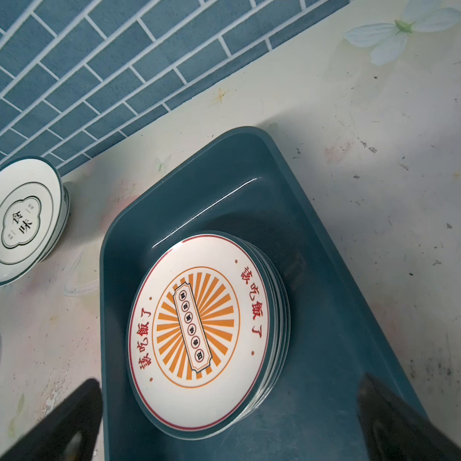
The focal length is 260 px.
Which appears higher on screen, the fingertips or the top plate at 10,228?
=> The top plate at 10,228
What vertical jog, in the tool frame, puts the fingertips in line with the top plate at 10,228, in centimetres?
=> Down: 7.2 cm
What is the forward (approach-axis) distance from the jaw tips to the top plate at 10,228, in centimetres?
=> 30.0 cm
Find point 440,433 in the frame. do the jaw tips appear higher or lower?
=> Higher
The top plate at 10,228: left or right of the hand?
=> Left
